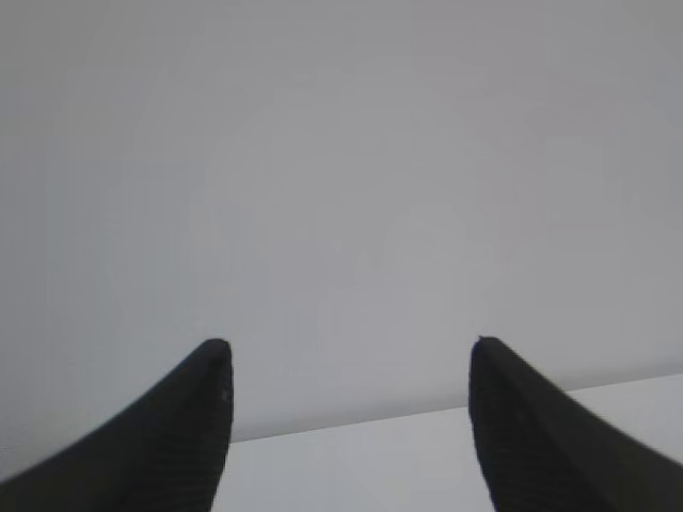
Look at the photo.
Can you estimate how far point (546, 390) is from point (134, 237) in m? Digits only.
0.469
What distance is point (631, 168) from the camera at in m? Digits only.
0.512
Find the depth of point (98, 373). Answer in m. Digits only.
0.551
Please identify which of point (546, 390) and point (25, 89) is nearest the camera.
point (546, 390)
closer to camera: point (267, 84) or point (371, 462)?
point (267, 84)
Taking 0.37 m as the threshold, is point (134, 237) beyond it from the camera? Answer yes or no.
yes
